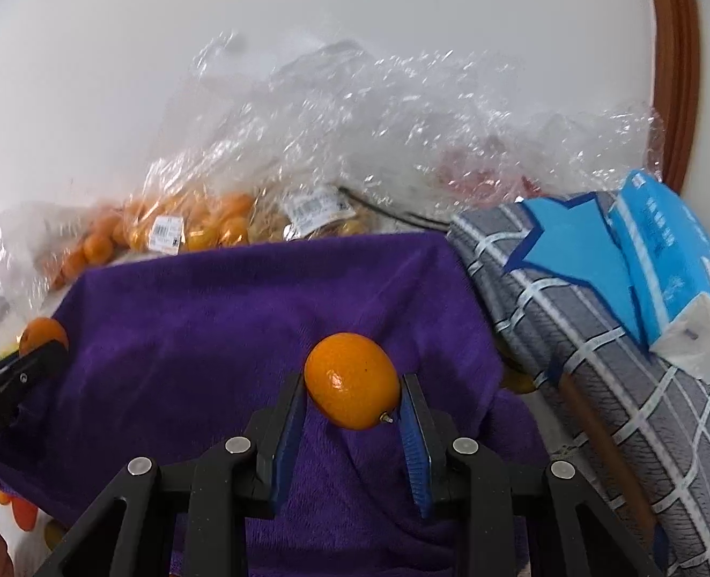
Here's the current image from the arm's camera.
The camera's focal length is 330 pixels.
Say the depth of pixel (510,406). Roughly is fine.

The depth is 0.12 meters.

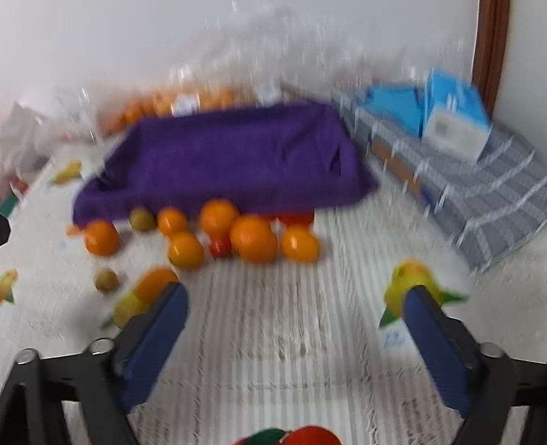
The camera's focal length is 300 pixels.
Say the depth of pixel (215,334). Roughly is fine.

The depth is 0.23 meters.

